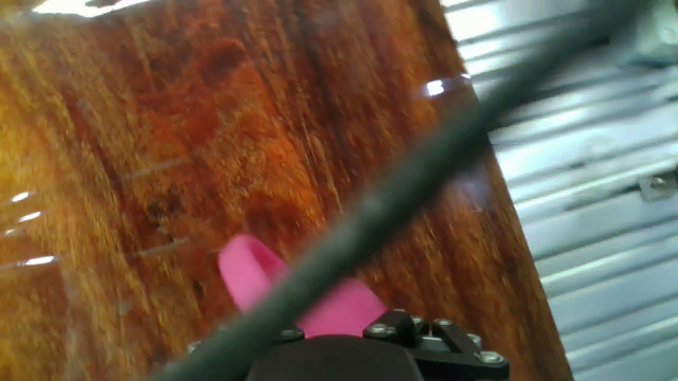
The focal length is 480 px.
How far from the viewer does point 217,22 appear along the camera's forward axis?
0.499 meters

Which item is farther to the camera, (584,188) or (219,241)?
(584,188)

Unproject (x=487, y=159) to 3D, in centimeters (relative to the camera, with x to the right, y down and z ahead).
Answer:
(15.4, -2.8, 50.8)

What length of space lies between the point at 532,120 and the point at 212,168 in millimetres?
341

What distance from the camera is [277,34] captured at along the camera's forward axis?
0.502m

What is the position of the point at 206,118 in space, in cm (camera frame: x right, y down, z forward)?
(-13.9, -6.9, 48.8)

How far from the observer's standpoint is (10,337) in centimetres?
45.4

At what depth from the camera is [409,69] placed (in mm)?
509

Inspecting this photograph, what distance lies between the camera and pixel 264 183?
48.6cm

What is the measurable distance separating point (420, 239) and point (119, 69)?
35.2 centimetres

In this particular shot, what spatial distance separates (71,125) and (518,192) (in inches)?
18.15

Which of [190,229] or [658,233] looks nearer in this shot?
[190,229]

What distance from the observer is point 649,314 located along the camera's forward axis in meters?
0.507

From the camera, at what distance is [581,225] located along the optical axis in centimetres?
51.0

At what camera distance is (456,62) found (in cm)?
51.4

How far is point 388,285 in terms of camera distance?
1.597ft

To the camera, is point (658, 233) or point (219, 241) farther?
point (658, 233)

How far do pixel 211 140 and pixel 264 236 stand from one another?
0.112 m

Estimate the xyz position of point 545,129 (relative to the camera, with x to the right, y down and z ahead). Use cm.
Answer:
(21.8, -6.1, 51.6)

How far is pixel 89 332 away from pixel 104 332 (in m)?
0.014

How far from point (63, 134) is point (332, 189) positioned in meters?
0.272
